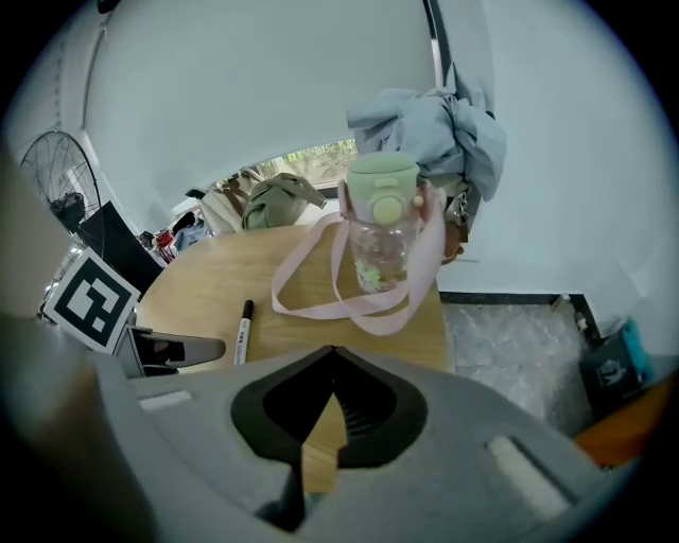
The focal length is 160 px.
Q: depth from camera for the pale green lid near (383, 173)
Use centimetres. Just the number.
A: 11.6
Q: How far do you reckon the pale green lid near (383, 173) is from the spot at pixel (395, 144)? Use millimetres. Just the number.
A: 162
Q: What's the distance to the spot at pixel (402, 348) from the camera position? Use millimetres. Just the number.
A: 176
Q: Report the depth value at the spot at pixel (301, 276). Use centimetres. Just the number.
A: 30.2
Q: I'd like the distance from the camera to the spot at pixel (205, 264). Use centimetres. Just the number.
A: 43.4
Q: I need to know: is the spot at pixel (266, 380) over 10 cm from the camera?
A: no
